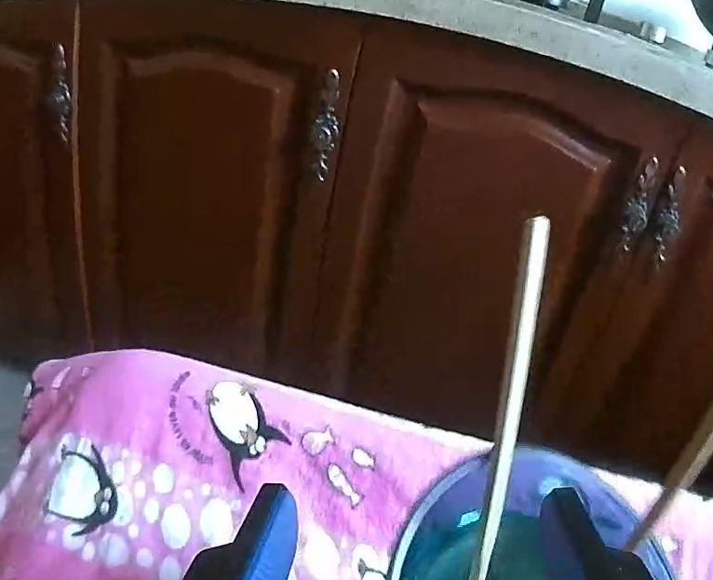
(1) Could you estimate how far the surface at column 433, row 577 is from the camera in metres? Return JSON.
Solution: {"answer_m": 0.186}
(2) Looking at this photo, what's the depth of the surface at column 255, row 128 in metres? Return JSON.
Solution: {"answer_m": 0.703}
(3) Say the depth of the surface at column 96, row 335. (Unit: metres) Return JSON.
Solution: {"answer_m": 0.937}
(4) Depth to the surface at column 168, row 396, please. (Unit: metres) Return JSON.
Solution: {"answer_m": 0.318}
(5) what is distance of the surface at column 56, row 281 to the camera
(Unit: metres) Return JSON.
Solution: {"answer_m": 0.889}
